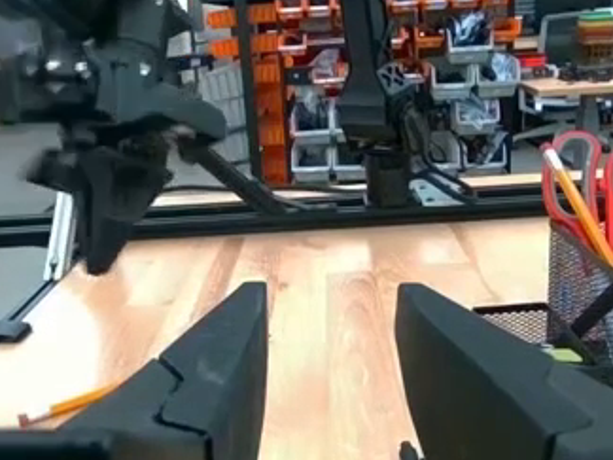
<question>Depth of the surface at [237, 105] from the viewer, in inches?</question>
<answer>106.3 in.</answer>
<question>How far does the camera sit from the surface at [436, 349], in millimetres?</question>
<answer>84 mm.</answer>
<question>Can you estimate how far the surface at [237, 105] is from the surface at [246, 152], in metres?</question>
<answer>0.216 m.</answer>
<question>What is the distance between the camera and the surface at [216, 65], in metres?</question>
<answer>2.698 m.</answer>
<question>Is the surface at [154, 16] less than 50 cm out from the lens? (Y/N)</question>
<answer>Y.</answer>
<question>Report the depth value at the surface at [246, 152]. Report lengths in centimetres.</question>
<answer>272.4 cm.</answer>
